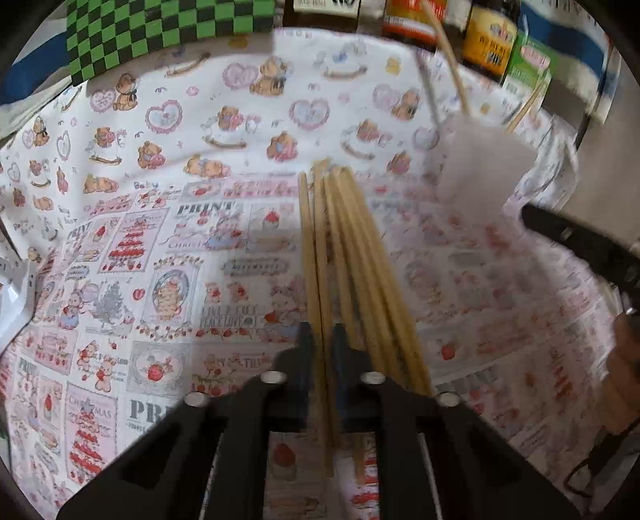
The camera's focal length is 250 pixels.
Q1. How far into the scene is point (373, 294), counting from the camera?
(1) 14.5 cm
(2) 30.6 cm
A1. 1

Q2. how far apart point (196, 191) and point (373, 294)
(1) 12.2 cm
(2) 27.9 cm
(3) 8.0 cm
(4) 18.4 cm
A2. 4

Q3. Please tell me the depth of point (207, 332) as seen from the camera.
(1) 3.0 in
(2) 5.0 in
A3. 2

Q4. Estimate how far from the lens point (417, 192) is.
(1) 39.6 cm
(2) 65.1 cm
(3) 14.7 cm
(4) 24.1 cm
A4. 4

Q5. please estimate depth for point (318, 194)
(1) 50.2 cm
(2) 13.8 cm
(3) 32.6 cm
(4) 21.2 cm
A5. 4

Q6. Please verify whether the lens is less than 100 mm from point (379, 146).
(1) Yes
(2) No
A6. 2

